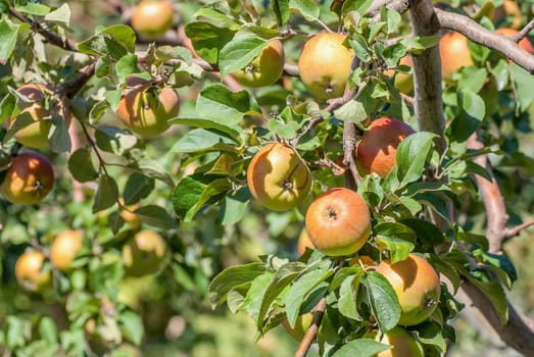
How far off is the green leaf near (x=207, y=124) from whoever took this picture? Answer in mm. 1397 millimeters from the camera.
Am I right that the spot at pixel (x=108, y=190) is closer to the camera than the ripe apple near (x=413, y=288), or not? No.
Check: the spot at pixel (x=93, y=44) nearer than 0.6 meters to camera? No.
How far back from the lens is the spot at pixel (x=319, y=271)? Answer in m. Somewhere near 1.327 meters.
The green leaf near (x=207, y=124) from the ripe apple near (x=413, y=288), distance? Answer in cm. Approximately 29.3 centimeters.
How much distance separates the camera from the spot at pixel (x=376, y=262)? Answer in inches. The spot at pixel (x=376, y=262) sits about 53.7 inches away.
